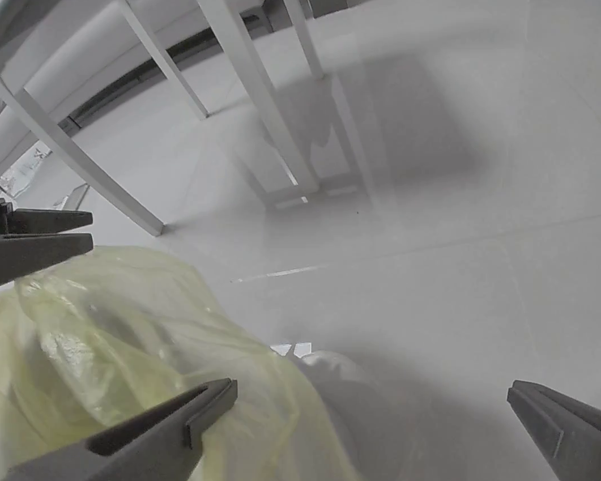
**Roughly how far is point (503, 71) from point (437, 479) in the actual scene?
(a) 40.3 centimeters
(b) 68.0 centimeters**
b

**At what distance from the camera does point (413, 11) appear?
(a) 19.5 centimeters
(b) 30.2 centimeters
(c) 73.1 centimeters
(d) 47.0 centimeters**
c

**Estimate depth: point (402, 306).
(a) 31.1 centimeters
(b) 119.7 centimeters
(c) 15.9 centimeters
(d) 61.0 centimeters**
a

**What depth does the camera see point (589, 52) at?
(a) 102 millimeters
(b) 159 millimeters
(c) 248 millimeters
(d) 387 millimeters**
d

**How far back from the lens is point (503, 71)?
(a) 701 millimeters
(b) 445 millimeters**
b

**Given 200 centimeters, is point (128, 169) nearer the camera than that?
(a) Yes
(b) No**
a

